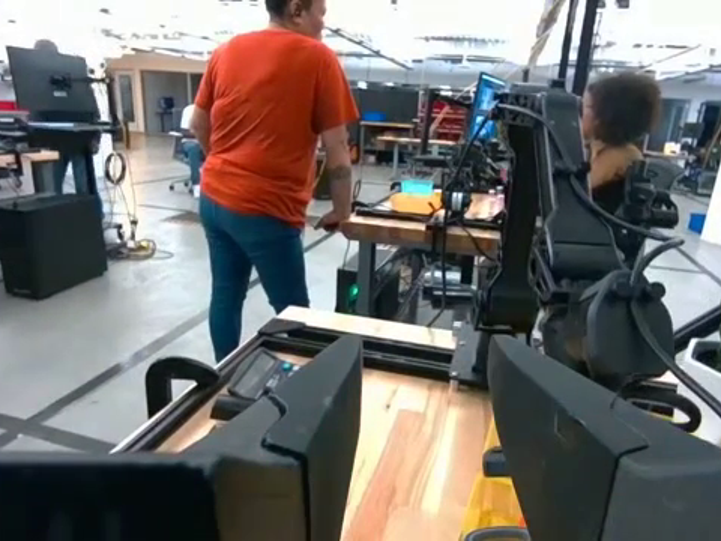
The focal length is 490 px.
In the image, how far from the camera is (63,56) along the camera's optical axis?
12.324 feet

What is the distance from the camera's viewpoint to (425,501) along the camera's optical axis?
49.6cm

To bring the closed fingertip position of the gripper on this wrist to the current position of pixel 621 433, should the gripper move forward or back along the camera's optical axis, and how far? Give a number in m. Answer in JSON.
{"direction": "back", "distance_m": 0.046}

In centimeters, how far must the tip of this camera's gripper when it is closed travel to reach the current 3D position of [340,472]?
3.8

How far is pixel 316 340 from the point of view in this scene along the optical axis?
0.81 metres

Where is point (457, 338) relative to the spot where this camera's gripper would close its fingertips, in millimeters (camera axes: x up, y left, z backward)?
(-101, -155, -742)

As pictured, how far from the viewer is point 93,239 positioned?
11.577ft

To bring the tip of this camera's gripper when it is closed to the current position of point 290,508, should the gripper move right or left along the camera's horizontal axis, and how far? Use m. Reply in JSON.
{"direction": "left", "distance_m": 0.024}

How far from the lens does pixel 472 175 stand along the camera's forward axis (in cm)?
175.5

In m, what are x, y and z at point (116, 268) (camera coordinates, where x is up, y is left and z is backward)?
(0.016, 1.863, -3.825)

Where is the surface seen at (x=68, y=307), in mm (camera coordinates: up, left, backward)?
(-232, 1826, -3138)

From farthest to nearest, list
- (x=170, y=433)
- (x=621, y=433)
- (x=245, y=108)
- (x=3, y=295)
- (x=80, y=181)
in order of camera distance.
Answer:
1. (x=80, y=181)
2. (x=3, y=295)
3. (x=245, y=108)
4. (x=170, y=433)
5. (x=621, y=433)

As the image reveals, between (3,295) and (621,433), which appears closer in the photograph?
(621,433)

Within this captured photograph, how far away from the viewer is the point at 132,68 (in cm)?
563.0

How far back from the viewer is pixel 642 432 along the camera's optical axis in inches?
2.46

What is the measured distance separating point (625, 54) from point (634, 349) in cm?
511.4

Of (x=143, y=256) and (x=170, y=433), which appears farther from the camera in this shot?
(x=143, y=256)

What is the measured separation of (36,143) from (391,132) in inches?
133.15

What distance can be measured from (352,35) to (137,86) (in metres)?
2.52

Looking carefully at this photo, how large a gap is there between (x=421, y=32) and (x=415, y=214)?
3.94 m

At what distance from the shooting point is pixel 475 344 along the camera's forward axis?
0.77m

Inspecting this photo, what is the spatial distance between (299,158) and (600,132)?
118.3 centimetres

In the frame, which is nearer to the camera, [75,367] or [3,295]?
[75,367]

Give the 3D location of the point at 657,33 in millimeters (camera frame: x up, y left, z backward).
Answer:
(2182, -2734, -4302)

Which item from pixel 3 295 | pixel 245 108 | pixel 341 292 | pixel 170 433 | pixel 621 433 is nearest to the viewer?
pixel 621 433

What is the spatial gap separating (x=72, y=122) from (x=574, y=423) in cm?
458.2

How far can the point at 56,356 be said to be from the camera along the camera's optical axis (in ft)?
8.37
